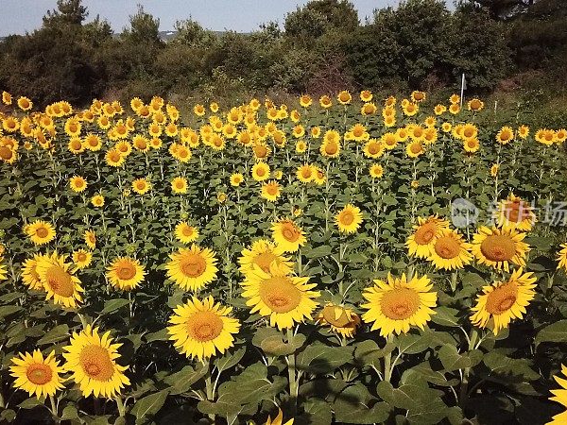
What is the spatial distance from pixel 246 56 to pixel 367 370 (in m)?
24.8

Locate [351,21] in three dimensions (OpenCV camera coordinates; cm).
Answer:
(556, -1575, 3717)

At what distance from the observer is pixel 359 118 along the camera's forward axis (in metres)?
8.18

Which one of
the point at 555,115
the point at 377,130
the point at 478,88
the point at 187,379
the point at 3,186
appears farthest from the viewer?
the point at 478,88

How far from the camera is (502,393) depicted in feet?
7.42

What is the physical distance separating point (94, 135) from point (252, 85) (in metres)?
16.2

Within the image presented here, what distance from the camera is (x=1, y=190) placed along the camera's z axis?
5.82m

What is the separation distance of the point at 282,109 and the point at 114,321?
17.9ft

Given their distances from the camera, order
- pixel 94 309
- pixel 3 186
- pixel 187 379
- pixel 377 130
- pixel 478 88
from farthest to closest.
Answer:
pixel 478 88, pixel 377 130, pixel 3 186, pixel 94 309, pixel 187 379

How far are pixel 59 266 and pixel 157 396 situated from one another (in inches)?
34.2

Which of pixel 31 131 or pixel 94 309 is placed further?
pixel 31 131

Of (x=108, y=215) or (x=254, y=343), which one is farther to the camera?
(x=108, y=215)

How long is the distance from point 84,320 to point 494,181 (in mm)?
5584

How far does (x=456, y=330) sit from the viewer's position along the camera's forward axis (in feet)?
8.61

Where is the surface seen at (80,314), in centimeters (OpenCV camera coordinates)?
(-109, 54, 242)

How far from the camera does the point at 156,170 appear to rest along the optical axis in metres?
7.32

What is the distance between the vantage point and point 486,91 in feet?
67.5

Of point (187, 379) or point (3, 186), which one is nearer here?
point (187, 379)

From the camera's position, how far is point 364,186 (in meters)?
6.35

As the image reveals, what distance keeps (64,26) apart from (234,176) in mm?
28740

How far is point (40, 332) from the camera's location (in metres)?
2.62

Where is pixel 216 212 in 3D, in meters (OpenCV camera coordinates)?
(-0.96, -0.01, 6.53)

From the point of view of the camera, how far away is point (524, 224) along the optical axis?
9.12ft
